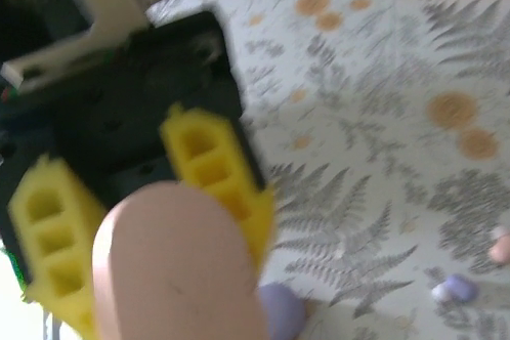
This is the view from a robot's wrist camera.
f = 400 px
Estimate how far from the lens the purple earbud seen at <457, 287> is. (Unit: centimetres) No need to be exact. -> Roughly 26cm
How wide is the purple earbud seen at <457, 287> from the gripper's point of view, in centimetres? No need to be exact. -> Roughly 2cm
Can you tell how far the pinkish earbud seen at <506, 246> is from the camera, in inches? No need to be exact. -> Roughly 11in
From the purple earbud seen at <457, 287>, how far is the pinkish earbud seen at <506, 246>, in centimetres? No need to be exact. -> Roughly 4cm
